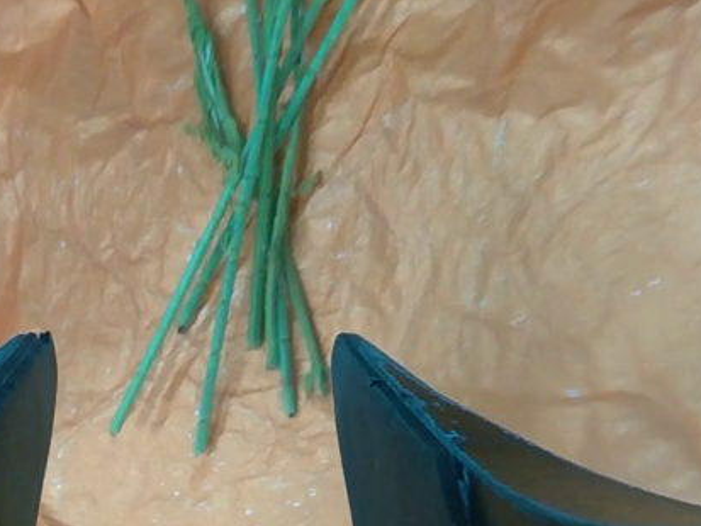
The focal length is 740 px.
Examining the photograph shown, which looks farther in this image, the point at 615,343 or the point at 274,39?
the point at 274,39

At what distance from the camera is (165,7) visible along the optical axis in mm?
344

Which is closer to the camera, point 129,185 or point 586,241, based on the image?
point 586,241

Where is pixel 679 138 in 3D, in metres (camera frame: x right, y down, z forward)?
(0.104, -0.041, 0.260)

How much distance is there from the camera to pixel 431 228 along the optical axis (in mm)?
296

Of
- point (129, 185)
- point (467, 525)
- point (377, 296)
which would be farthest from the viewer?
point (129, 185)

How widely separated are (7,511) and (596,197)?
223mm

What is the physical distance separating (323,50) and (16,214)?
7.04 inches

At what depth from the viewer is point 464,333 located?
0.955ft

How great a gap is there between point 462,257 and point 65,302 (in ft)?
0.620

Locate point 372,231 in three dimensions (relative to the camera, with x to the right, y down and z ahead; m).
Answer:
(0.007, -0.013, 0.304)

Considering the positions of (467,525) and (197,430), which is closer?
(467,525)

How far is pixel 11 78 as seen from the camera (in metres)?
0.365

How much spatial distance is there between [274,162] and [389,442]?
0.709ft

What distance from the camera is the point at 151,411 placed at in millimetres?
325

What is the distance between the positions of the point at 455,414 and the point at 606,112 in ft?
0.635

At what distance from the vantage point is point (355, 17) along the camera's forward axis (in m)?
0.309

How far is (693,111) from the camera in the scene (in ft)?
0.845

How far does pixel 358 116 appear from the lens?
1.006ft

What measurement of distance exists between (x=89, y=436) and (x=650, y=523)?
0.309 m

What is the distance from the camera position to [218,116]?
323 mm

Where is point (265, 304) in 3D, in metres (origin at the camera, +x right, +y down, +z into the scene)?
(-0.036, 0.017, 0.306)

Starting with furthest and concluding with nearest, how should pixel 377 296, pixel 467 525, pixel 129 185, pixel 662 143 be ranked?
pixel 129 185, pixel 377 296, pixel 662 143, pixel 467 525
